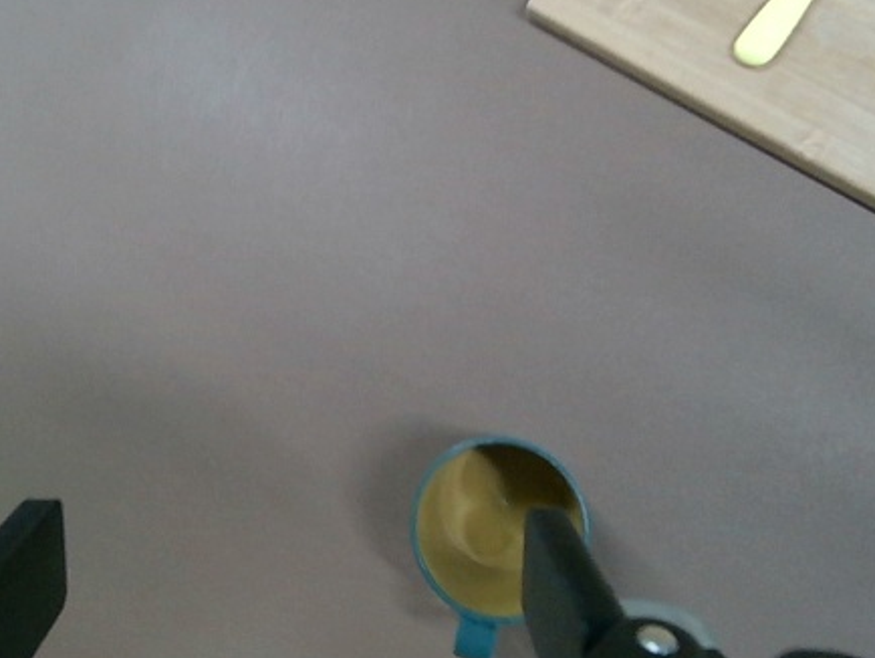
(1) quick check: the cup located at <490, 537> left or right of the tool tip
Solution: Right
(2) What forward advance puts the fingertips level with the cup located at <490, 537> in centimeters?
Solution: Around 25.0 cm
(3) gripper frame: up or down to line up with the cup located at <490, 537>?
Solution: Down
